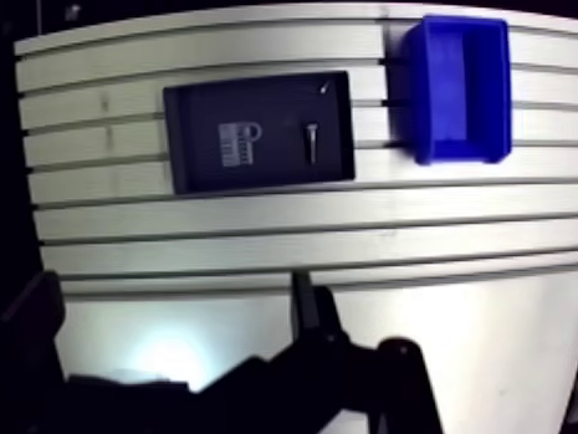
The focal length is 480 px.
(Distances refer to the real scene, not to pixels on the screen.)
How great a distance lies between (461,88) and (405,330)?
319mm

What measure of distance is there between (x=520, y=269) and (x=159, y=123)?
516 mm

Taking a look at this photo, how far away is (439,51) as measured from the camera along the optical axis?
537 mm

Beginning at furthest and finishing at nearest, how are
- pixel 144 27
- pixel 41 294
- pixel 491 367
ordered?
pixel 491 367
pixel 144 27
pixel 41 294

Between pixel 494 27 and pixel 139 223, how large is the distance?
485mm

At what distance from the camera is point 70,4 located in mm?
1392

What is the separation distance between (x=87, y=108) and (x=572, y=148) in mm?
642

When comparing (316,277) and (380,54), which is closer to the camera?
(380,54)

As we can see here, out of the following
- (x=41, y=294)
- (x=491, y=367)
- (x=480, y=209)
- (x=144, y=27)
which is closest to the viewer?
(x=41, y=294)

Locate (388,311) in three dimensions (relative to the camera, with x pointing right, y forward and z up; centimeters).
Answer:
(13.0, 60.4, -12.2)

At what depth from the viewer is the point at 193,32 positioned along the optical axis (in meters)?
0.53

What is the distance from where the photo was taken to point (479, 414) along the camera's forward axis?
64.8 cm

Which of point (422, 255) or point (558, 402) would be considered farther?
point (558, 402)

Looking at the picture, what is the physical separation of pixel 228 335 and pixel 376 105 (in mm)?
344

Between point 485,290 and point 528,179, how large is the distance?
0.16 meters

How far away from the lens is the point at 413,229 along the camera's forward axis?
58.9 cm

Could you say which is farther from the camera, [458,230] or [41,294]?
[458,230]

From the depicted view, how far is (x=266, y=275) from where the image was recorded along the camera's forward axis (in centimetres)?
59.7

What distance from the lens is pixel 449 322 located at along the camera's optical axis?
611mm

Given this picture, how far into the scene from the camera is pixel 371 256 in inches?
23.46

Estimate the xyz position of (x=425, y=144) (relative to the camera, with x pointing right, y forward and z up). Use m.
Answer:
(0.153, 0.513, 0.080)

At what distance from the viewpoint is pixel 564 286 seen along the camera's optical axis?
60.5 centimetres

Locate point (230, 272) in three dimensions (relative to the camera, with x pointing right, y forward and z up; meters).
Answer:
(-0.074, 0.599, -0.071)
